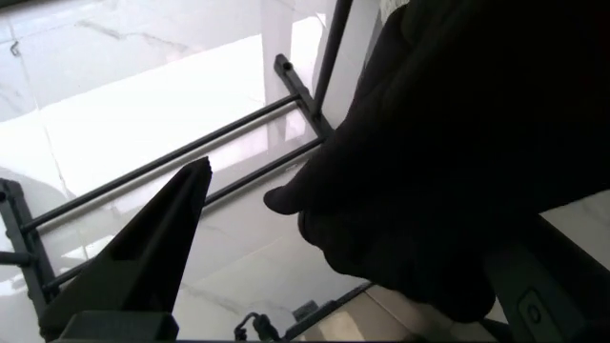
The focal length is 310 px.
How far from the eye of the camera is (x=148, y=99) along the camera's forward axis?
27.81 inches

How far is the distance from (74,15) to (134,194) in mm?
476

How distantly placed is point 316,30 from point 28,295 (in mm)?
852

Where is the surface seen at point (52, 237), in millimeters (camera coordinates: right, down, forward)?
(-493, 132, 608)

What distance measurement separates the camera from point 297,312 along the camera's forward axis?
61.0 centimetres

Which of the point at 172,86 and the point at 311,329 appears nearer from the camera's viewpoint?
the point at 311,329

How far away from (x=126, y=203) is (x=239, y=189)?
0.771ft

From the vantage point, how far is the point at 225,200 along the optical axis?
66.8 cm

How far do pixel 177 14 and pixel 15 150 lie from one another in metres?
0.47

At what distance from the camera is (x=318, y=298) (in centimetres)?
62.9

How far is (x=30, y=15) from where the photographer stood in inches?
28.46

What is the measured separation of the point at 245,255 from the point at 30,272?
40.3 centimetres

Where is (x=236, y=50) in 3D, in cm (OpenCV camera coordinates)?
(-16.0, -30.0, 76.7)

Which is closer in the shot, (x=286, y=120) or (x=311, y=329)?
(x=311, y=329)

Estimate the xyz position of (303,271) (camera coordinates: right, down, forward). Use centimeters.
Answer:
(0.5, 20.8, 64.4)

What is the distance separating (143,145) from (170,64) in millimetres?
210

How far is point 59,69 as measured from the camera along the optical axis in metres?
0.70

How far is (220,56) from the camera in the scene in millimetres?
757

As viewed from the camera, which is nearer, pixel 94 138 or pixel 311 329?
pixel 311 329

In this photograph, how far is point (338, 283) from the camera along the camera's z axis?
64.4 centimetres

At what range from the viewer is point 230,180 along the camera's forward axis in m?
0.68
